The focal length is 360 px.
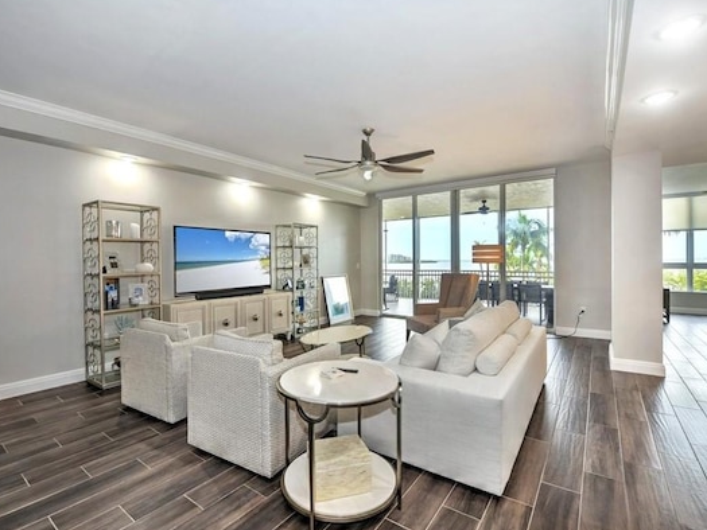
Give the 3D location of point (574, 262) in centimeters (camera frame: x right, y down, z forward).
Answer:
(349, -3, 585)

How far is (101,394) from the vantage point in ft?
11.4

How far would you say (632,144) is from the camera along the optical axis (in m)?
3.69

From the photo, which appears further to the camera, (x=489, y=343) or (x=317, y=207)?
(x=317, y=207)

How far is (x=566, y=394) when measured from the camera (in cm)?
344

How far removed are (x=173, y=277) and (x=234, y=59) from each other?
303cm

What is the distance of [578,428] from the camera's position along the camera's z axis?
2.78 meters

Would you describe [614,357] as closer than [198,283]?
Yes

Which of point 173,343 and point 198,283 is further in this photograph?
point 198,283

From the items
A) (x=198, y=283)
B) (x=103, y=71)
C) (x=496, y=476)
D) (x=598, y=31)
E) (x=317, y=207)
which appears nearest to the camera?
(x=496, y=476)

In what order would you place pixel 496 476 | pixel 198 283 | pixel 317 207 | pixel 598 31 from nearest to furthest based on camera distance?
pixel 496 476, pixel 598 31, pixel 198 283, pixel 317 207

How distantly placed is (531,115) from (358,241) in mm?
4905

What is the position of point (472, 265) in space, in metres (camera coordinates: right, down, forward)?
(2.23, 0.01, 6.95)

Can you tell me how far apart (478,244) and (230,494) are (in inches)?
227

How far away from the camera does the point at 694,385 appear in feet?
12.0

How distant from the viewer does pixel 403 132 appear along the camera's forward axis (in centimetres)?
412

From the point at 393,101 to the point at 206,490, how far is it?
3286 mm

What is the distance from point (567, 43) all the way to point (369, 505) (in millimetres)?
3068

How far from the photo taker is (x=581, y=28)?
7.56 feet

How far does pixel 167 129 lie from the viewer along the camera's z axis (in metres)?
3.98

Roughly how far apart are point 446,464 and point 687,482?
1.38 m

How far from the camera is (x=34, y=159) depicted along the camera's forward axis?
353cm

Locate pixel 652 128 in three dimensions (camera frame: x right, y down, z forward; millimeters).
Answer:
(2607, -1195, 3246)
